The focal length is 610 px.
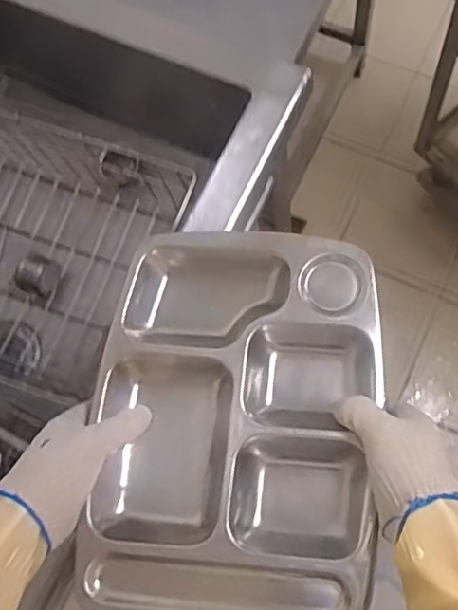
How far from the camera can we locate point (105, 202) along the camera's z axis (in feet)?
3.90

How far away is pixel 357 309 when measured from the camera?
582 mm

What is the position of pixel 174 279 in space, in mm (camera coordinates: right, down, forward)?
(-54, -28, 639)

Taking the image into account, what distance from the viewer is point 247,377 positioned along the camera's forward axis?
1.880 ft

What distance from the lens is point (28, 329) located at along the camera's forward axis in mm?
1155

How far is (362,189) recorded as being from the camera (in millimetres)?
1658

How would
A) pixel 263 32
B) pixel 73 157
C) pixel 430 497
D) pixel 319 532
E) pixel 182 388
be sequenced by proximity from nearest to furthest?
pixel 430 497 → pixel 319 532 → pixel 182 388 → pixel 263 32 → pixel 73 157

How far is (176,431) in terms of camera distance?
1.930ft

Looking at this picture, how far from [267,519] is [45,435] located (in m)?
0.21

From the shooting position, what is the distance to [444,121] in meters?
1.36

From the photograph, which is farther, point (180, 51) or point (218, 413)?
point (180, 51)

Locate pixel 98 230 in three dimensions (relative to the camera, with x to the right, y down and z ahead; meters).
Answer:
(-0.244, -0.145, 1.183)

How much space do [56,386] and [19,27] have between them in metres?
0.66

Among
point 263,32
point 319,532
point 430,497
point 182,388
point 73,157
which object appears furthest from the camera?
point 73,157

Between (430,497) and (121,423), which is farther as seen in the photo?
(121,423)

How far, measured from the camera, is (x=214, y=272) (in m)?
0.63

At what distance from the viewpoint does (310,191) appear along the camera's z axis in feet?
5.37

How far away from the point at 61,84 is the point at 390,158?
0.90 meters

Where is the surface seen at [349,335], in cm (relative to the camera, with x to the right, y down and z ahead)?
(11.8, 2.9, 58.0)

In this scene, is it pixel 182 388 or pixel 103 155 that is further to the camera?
pixel 103 155

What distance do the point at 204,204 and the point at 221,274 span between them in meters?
0.23

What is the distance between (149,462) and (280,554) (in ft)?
0.48

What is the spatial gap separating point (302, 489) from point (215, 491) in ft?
0.25
